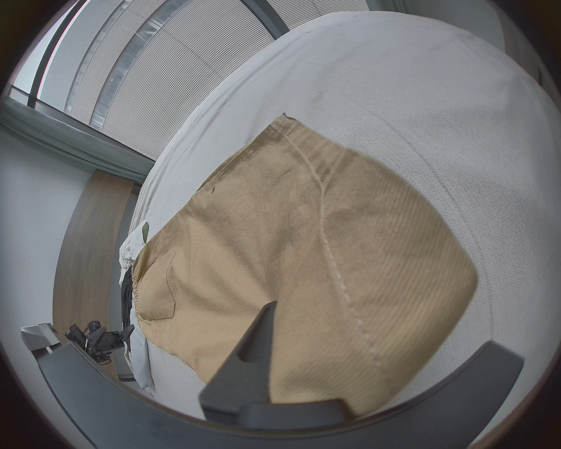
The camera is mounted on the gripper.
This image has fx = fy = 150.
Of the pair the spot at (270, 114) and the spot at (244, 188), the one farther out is the spot at (270, 114).
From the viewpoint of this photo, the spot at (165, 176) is 463 millimetres away.
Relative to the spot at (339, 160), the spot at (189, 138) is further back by 339 millimetres.
